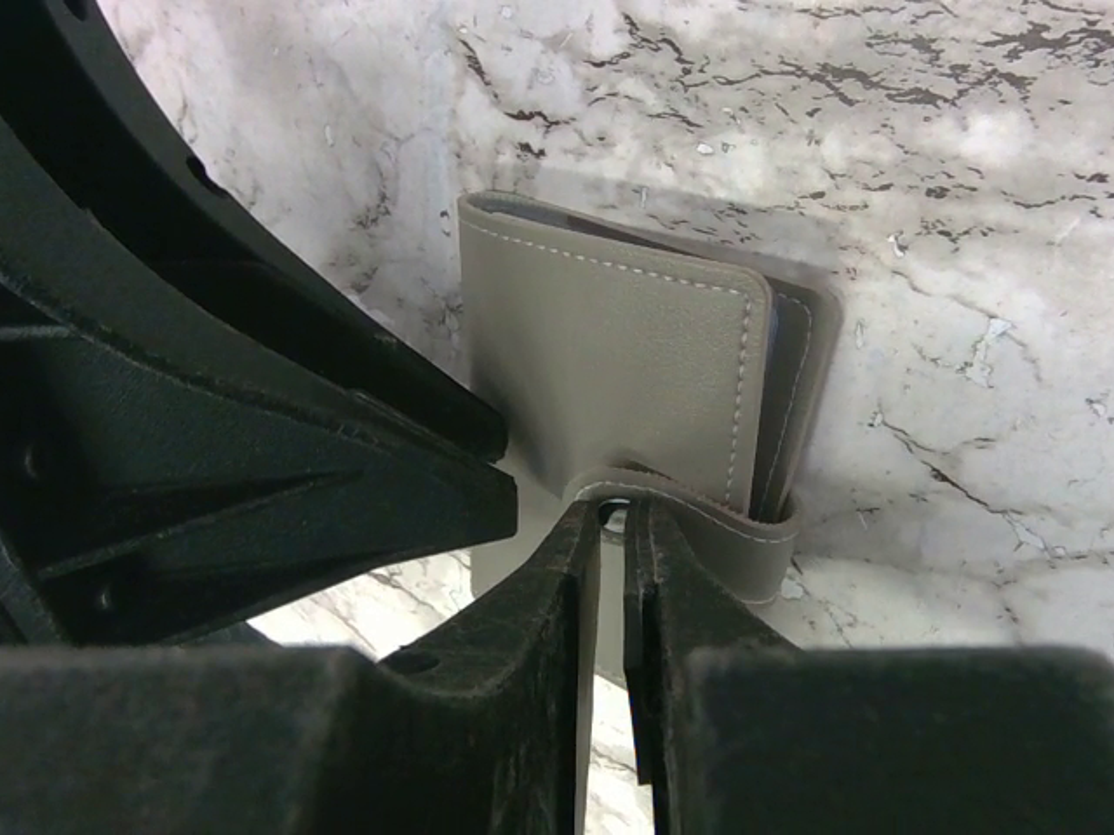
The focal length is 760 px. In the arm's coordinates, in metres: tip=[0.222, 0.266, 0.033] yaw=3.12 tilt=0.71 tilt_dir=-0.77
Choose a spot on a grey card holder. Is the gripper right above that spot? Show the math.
Grey card holder: pixel (650, 352)
Going straight down, the gripper lands at: (675, 470)
Error right in the image: about 0.006 m, after correcting for the viewing angle (in raw pixels, the point is left of the landing spot)
Error up in the image: about 0.034 m
Image right, in the arm's axes = (cos(yaw), sin(yaw)) = (cos(3.12), sin(3.12)) = (-1.000, 0.022)
Image up, in the arm's axes = (-sin(yaw), cos(yaw)) = (-0.022, -1.000)
Move = error right * image right + error up * image up = 0.006 * (-1.000, 0.022) + 0.034 * (-0.022, -1.000) = (-0.007, -0.034) m
Target = tip + move = (0.222, 0.266) + (-0.007, -0.034) = (0.215, 0.232) m
Distance to move = sqrt((-0.007)^2 + (-0.034)^2) = 0.035 m
Lined up (within 0.02 m)? 0.035 >= 0.02, so no
